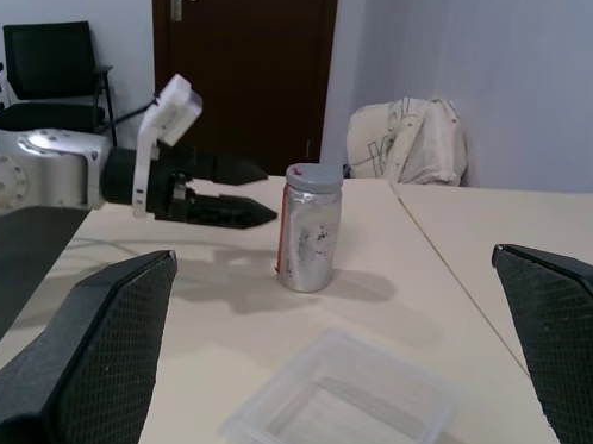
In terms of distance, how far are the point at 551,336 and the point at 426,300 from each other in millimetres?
378

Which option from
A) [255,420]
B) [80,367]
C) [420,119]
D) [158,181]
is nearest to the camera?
[80,367]

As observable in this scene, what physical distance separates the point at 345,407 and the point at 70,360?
281mm

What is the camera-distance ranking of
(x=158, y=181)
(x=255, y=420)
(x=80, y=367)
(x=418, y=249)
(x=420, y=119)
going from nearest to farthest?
1. (x=80, y=367)
2. (x=255, y=420)
3. (x=158, y=181)
4. (x=418, y=249)
5. (x=420, y=119)

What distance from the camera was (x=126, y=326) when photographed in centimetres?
7.5

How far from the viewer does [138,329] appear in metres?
0.080

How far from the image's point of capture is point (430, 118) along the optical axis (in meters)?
1.240

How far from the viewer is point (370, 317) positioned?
412 mm

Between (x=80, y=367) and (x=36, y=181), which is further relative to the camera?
(x=36, y=181)

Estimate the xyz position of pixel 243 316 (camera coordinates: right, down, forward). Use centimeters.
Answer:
(-4.4, 7.8, 39.2)

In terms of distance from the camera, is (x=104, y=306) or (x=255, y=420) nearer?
(x=104, y=306)

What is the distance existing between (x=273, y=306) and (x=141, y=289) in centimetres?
33.3

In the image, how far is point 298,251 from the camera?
1.362 feet

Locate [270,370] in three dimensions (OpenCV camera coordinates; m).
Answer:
(-0.019, 0.108, 0.341)

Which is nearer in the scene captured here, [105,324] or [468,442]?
[105,324]

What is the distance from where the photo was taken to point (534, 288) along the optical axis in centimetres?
8.7

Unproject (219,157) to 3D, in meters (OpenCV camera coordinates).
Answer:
(-0.069, -0.058, 0.423)

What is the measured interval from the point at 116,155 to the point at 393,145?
1026 millimetres

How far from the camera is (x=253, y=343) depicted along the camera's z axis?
36.4 centimetres

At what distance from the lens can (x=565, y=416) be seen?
3.05 inches

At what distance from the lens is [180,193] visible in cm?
38.4

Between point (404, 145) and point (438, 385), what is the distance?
989 mm

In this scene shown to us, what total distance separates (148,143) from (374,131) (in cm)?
115.8
